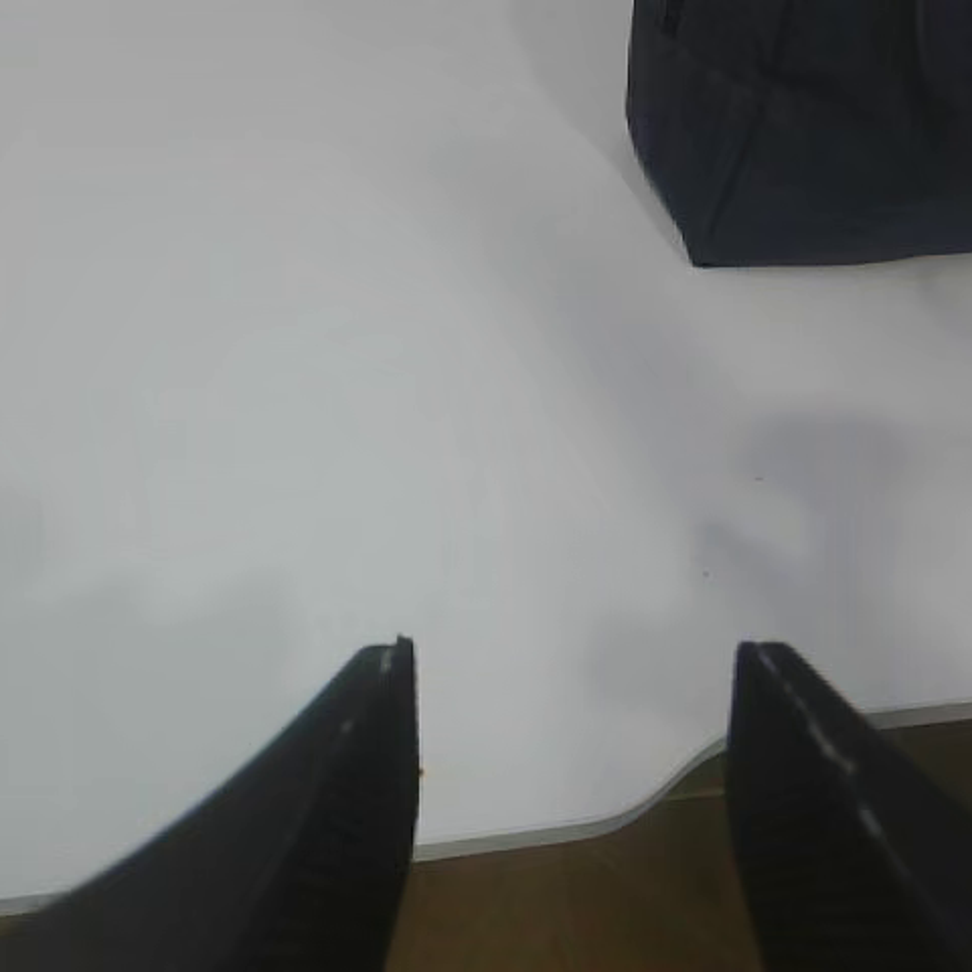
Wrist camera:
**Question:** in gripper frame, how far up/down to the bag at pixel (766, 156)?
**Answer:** Up 39 mm.

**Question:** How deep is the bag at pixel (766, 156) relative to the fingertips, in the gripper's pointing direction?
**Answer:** 328 mm.

